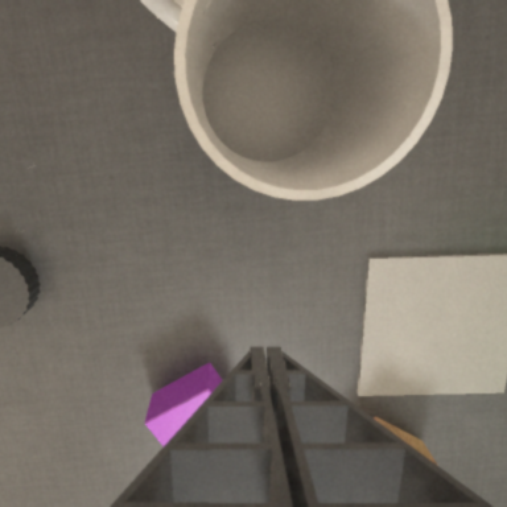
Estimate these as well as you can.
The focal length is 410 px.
In the wrist camera's image, what's the vertical gap between the block at (180, 402) and the gripper's pointing direction?
Down 7.4 cm
Operator question: how far should I jog the arm left/right and up/down to center on the mug at (308, 86)?
Right 2.9 cm, then up 10.3 cm
Work out where to send the fingers, relative to themselves, to reach pixel (436, 156).
Right 10.3 cm, then up 6.7 cm, then forward 10.5 cm
gripper pushed 20 cm where it points... still short of the mug at (308, 86)? Write 1 for yes and 0 for no.
0
What's the z-distance of the tile at (440, 324) from the camera?
25.8 cm
Along the gripper's pointing direction, how far is the fingertip plane from the block at (180, 402)?
7.6 cm
